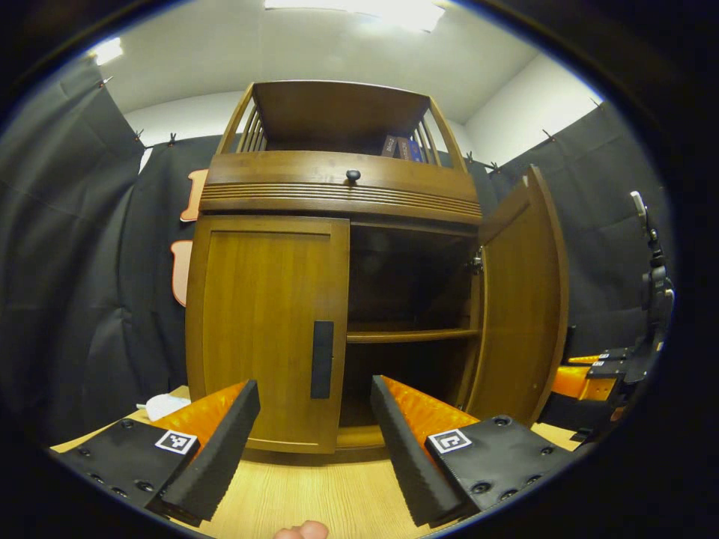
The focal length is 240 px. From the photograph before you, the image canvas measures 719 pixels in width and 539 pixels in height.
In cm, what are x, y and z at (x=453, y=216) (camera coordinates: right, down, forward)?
(19.1, -11.7, 44.3)

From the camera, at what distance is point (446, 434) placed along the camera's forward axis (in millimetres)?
72

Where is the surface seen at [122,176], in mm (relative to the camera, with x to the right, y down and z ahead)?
(-1054, -521, 607)

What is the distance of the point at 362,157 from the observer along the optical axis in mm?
437

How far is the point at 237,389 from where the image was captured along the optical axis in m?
0.112

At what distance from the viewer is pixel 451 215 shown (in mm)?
443

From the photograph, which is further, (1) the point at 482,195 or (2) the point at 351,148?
(1) the point at 482,195

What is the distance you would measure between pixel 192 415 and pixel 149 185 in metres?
1.288

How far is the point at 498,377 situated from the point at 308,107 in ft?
3.244

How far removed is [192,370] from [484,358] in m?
0.547

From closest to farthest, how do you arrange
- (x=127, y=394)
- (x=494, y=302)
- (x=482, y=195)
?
(x=494, y=302), (x=127, y=394), (x=482, y=195)

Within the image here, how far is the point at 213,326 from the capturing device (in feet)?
1.106

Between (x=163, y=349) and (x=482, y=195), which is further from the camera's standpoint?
(x=482, y=195)

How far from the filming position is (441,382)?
0.541m

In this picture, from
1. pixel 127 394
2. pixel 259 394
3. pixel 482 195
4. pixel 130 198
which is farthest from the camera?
pixel 482 195

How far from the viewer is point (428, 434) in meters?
0.078

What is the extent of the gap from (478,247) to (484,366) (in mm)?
267

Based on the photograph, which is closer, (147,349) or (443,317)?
(443,317)

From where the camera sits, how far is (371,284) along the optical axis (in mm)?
771

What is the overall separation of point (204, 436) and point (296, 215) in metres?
0.387

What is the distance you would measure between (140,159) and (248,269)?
122.2 cm

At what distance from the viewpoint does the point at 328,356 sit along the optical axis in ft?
1.114

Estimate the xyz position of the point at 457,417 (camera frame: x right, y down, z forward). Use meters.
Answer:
(0.053, 0.080, 0.089)
